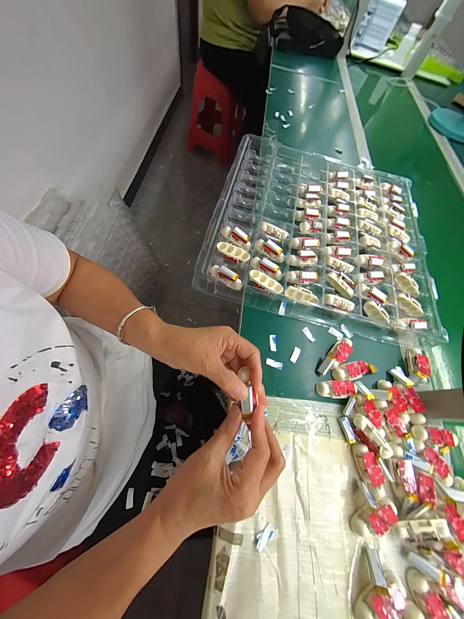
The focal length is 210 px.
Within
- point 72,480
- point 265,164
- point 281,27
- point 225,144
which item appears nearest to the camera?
point 72,480

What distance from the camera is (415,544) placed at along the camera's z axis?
25.9 centimetres

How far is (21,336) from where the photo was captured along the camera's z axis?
0.639 ft

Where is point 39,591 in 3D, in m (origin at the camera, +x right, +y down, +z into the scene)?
(-0.186, 0.273, 0.205)

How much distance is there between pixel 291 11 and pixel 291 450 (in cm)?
156.5

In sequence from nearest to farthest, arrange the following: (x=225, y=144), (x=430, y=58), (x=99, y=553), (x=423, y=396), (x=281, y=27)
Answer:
1. (x=99, y=553)
2. (x=423, y=396)
3. (x=281, y=27)
4. (x=430, y=58)
5. (x=225, y=144)

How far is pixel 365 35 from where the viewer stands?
3.096 feet

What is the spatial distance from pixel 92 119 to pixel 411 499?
190.5 centimetres

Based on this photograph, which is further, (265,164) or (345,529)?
(265,164)

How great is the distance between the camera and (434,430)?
309 millimetres

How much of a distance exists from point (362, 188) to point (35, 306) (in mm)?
700

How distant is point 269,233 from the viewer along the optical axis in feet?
1.420

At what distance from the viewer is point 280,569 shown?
9.51 inches

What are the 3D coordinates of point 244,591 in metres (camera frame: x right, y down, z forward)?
(0.014, 0.308, 0.230)

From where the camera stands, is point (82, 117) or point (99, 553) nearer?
point (99, 553)

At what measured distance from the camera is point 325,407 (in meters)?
0.325

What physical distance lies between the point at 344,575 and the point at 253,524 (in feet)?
0.394

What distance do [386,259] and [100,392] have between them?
58.6 cm

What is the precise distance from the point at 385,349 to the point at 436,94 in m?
1.497

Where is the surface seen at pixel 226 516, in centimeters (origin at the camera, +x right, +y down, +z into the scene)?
(-0.5, 18.3, 18.7)

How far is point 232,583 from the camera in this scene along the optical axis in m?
0.232

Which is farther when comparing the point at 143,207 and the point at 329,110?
the point at 143,207

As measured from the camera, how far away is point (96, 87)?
1.124m
